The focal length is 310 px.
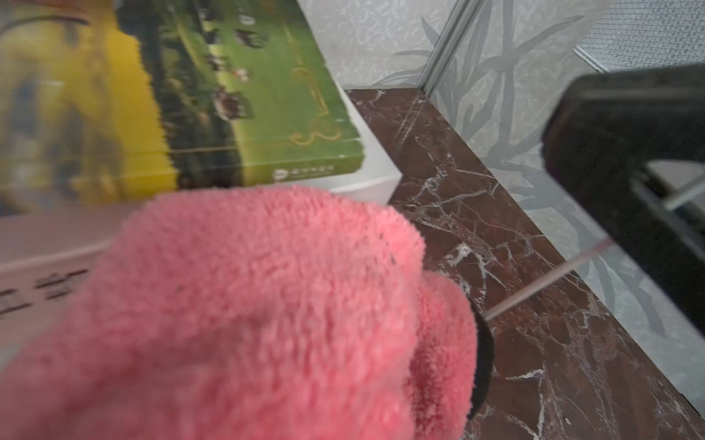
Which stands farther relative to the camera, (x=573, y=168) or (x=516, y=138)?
(x=516, y=138)

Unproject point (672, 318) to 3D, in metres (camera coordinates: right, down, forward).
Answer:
(0.470, 0.135, 0.446)

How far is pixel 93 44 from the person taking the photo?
82 mm

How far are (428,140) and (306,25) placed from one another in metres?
0.455

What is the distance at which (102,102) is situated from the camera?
75 millimetres

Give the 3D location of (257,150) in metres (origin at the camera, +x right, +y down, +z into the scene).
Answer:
(-0.025, -0.018, 0.082)

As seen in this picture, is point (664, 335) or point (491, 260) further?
point (664, 335)

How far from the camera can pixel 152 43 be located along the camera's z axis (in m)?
0.089

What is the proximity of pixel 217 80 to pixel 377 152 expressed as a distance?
6.3 cm

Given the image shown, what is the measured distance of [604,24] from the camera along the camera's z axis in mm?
356

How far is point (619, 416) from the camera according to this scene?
0.350 m

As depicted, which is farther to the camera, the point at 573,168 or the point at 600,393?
the point at 600,393

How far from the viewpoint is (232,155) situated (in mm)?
79

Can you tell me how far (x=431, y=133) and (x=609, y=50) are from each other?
0.849ft

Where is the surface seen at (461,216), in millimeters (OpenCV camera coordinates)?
(163, -6, 456)

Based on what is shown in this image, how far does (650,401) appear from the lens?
37.7 centimetres

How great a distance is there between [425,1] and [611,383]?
1.982 ft

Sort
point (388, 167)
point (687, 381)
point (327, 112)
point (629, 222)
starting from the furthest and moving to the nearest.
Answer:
point (687, 381) → point (388, 167) → point (327, 112) → point (629, 222)

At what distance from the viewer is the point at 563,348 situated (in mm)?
377

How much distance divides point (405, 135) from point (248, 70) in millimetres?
457

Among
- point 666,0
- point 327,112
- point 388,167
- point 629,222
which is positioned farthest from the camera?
point 666,0

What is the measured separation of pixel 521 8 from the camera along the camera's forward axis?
0.508m
